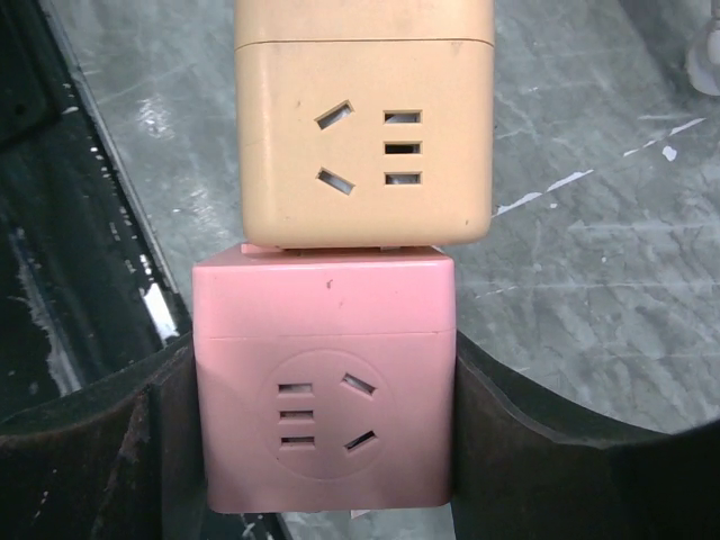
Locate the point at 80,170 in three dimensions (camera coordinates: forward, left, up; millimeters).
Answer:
(259, 151, 54)

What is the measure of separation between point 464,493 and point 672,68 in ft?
0.78

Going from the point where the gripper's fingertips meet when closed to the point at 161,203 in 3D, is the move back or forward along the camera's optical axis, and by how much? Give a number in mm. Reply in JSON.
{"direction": "forward", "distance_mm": 109}

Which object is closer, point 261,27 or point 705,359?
point 261,27

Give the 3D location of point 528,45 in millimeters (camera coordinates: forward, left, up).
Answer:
(243, -84, 112)

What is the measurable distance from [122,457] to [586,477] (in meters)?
0.07

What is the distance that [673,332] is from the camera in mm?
242

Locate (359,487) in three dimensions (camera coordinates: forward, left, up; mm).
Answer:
(111, 0, -50)

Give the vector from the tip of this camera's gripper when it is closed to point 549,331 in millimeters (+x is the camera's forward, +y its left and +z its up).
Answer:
(97, -103, -13)

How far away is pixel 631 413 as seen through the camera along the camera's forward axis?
0.24 m

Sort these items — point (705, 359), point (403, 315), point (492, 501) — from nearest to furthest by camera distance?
1. point (492, 501)
2. point (403, 315)
3. point (705, 359)

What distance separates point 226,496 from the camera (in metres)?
0.11

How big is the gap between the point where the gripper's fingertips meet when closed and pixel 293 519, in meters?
0.16

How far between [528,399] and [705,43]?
0.20 meters

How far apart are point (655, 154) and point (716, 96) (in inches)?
1.32

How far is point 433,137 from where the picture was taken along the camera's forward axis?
0.10 meters

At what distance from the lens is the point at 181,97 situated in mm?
256

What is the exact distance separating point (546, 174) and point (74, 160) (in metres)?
0.25

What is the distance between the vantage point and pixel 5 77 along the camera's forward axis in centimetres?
25.5

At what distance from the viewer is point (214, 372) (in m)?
0.11

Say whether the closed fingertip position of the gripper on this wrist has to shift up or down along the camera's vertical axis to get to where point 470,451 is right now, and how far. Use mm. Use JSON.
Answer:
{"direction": "down", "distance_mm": 19}

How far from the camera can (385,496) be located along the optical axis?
0.11 metres

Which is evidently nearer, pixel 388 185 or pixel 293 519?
pixel 388 185

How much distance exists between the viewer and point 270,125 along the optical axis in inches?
3.97

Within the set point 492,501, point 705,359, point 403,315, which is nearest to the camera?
point 492,501

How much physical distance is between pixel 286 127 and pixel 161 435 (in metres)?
0.07
